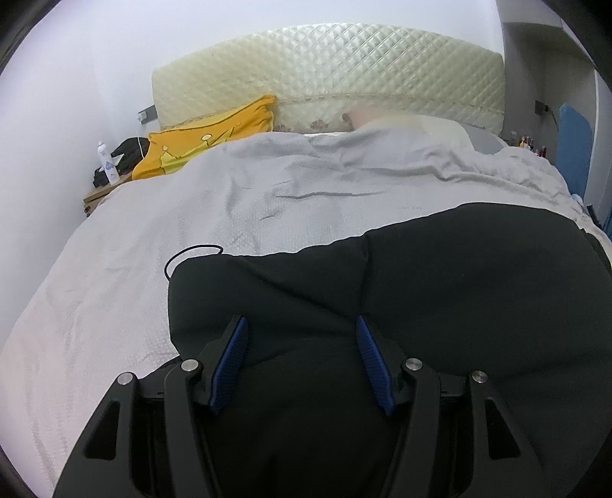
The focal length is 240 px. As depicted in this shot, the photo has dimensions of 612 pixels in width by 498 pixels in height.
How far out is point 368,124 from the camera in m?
0.676

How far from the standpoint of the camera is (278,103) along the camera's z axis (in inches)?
33.20

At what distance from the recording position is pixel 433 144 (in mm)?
475

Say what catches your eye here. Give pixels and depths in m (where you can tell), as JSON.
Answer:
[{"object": "yellow pillow", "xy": [206, 141], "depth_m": 0.763}, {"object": "grey bed cover", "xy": [191, 191], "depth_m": 0.447}, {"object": "quilted cream headboard", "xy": [345, 77], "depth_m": 0.758}, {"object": "large black padded garment", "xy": [458, 276]}, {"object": "white bottle", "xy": [104, 161]}]

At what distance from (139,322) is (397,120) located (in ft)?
2.794

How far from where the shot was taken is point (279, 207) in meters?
0.399

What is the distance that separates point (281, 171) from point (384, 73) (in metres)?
0.754

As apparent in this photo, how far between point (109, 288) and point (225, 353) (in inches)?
15.30

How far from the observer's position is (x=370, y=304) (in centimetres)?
12.2

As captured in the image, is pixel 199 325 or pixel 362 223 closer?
pixel 199 325

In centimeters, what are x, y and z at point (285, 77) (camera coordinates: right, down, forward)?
(-6.4, -74.5, 77.0)

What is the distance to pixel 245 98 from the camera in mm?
832

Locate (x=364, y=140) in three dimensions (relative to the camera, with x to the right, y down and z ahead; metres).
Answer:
(0.150, -0.276, 0.497)

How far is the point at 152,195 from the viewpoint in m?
0.532

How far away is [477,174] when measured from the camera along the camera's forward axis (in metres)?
0.429

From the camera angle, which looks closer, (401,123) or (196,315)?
(196,315)

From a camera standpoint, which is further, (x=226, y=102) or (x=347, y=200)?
(x=226, y=102)

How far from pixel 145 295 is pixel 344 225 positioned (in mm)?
331
